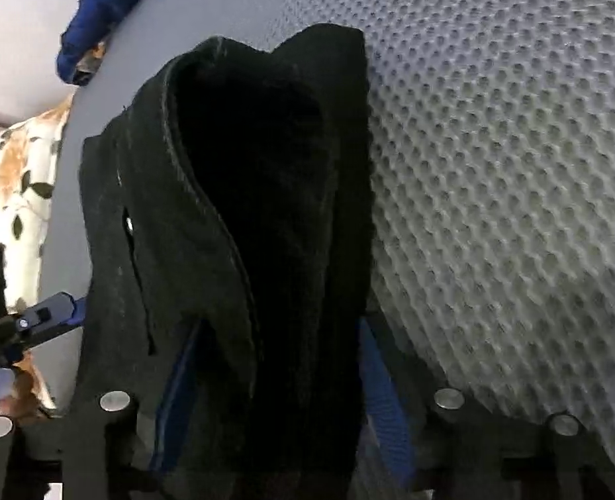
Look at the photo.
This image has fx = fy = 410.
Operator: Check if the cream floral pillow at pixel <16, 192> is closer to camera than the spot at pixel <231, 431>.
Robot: No
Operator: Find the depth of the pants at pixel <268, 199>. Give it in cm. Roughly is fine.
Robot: 13 cm
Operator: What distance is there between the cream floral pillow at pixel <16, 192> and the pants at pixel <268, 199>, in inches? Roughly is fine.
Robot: 34 in
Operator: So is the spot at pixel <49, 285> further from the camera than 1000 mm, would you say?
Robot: No
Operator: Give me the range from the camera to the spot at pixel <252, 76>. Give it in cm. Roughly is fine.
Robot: 12 cm
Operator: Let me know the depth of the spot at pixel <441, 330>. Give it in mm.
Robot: 110 mm
